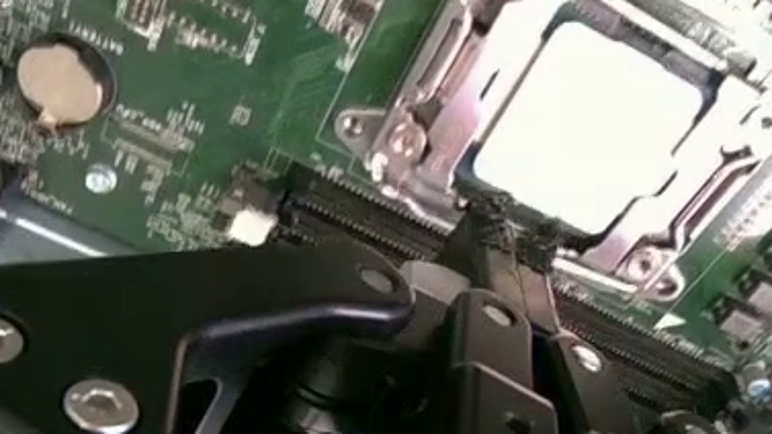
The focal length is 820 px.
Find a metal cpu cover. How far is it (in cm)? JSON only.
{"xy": [558, 91], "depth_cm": 18.1}
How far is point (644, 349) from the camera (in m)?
0.233
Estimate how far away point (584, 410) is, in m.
0.109
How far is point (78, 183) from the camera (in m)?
0.214
